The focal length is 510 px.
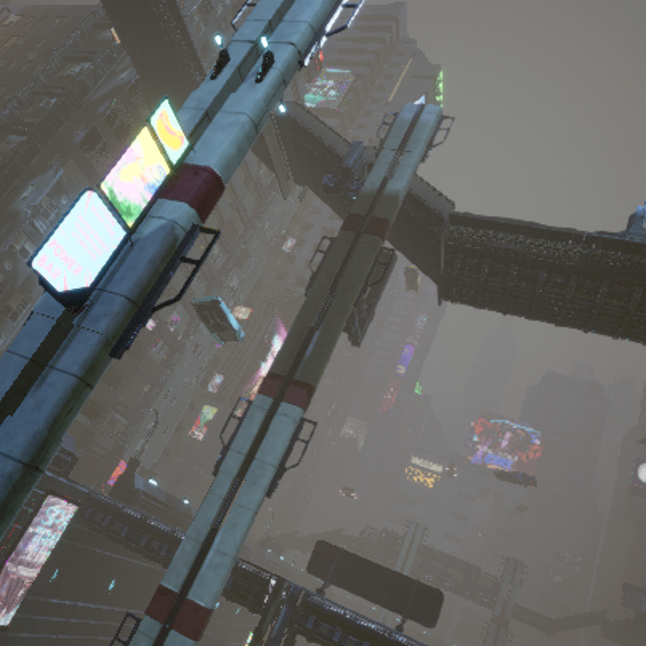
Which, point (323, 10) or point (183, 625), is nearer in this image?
point (323, 10)

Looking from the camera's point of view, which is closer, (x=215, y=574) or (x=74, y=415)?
(x=74, y=415)

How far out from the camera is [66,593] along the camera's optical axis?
27996 millimetres

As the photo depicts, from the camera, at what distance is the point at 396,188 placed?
1011 inches

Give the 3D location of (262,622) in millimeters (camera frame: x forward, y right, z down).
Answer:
(22414, -2871, 14031)

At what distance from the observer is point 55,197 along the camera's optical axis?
3536 cm

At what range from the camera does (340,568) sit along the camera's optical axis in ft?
92.7

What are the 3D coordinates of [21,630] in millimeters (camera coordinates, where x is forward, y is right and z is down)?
(25222, -16053, 16379)

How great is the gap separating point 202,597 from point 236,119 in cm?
1492

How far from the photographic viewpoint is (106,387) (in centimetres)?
4077

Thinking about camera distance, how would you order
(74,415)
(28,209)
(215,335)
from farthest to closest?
(28,209), (215,335), (74,415)

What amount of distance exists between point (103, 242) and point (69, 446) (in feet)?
68.1

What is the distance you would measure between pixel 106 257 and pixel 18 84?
41126mm

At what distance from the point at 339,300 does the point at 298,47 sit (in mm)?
10670

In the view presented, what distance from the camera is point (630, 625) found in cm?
5862

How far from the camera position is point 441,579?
228 ft

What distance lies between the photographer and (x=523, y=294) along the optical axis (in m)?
24.7

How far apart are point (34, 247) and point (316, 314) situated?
22.9 metres

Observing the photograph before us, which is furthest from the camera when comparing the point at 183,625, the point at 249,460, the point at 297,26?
the point at 249,460

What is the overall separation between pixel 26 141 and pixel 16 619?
2901 centimetres

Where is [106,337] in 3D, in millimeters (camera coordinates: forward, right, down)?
(9899, -4211, 325)

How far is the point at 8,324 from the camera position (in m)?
35.4

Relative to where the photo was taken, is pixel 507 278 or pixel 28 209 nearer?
pixel 507 278
